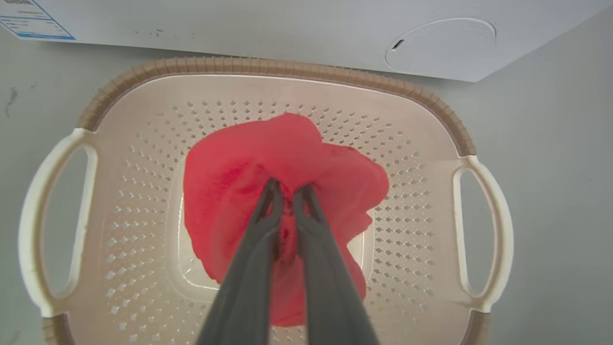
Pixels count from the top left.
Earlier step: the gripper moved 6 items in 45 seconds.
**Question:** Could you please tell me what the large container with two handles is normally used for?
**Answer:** It is normally used for holding and carrying laundry.

**Question:** How far is the basket at (255, 66) from me, looking through this camera? Answer in a sentence.
**Answer:** The distance from the camera to the basket at (255, 66) comes out to 20.3 cm.

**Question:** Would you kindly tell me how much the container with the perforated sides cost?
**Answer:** Sorry, the photo can't show its price.

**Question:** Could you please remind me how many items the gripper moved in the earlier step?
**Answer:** 6 items.

**Question:** What's the front-to-back distance from the spot at (140, 87) to the spot at (515, 149), relative to the camera? Answer in a sentence.
**Answer:** The depth of the spot at (515, 149) exceeds that of the spot at (140, 87) by 22.1 cm.

**Question:** checking depth order, the spot at (566, 258) or the spot at (162, 252) nearer the camera? Answer in a sentence.
**Answer:** Looking at the spot at (566, 258) and the spot at (162, 252), the camera sits closer to the spot at (162, 252).

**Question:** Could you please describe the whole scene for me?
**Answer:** A dark gripper is positioned over a crumpled piece of red cloth in a beige plastic basket with perforated sides and white handles. The basket sits on a grey surface, beside a white, box-like object along the top of the view.

